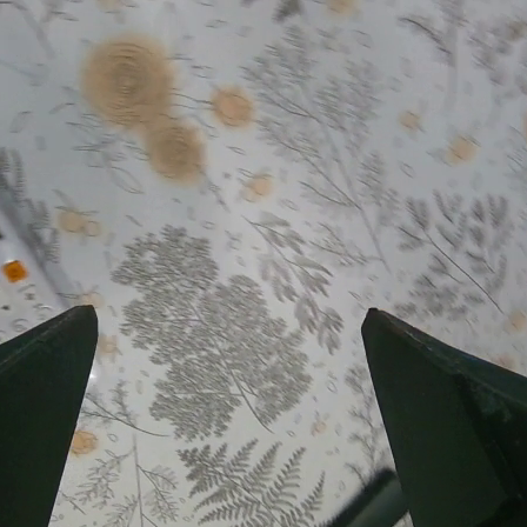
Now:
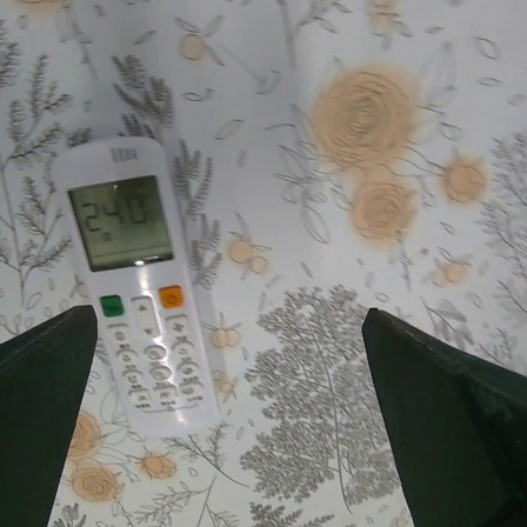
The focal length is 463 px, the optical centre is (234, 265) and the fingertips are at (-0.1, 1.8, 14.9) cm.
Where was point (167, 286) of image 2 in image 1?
[7, 263]
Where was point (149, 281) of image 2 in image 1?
out of view
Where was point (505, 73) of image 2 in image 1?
[225, 14]
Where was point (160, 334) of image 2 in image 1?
[17, 308]
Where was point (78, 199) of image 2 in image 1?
out of view
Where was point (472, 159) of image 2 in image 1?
[230, 88]
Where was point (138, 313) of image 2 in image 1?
out of view
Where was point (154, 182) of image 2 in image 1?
out of view
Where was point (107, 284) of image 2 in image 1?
out of view
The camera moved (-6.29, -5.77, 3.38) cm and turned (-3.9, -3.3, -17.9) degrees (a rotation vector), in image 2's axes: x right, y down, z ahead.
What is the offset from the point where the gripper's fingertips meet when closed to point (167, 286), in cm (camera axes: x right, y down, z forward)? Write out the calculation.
In image 1: (7, 263)
Lens distortion: small
Without the rotation = (7, 263) rotated by (3.9, 3.3, 17.9) degrees = (53, 168)
Shift in y = 168 − 286 = -118 px
Pixels from centre = 168 − 265 = -97 px
Depth = (focal length × move down − pixels from centre × move ahead) / shift = (463 × (-5.77) − (-97) × 3.38) / (-118) = (-2671.51 − (-327.86)) / (-118) = -2343.65 / (-118) = 19.9 cm
Right of the camera = (x − centre x) × depth / focal length = (167 − 234) × 19.9 / 463 = -2.9 cm
Down from the camera = (y − centre y) × depth / focal length = (286 − 265) × 19.9 / 463 = 0.9 cm
From the fingertips = (right, down, depth) − fingertips = (-2.9, 0.9, 19.9) − (-0.1, 1.8, 14.9) = (-2.8, -0.9, 5.0) cm
Would the fingertips close on that exact spot? no
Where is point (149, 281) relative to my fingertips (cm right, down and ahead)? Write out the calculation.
In image 1: out of view, so can't triangulate
Depth ≈ 19.7 cm
Right of the camera = (x − centre x) × depth / focal length = (149 − 234) × 19.7 / 463 = -3.6 cm
Down from the camera = (y − centre y) × depth / focal length = (281 − 265) × 19.7 / 463 = 0.7 cm
From the fingertips = (right, down, depth) − fingertips = (-3.6, 0.7, 19.7) − (-0.1, 1.8, 14.9) = (-3.5, -1.1, 4.8) cm
Would the fingertips close on that exact spot? no
